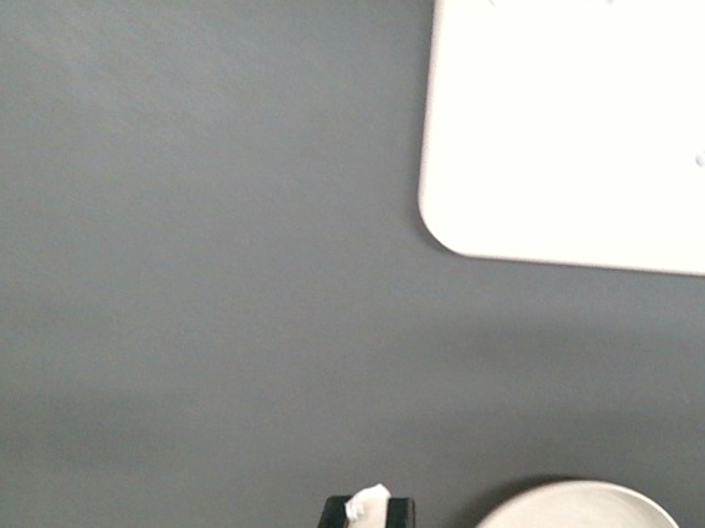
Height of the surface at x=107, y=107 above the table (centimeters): 0
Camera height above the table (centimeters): 40
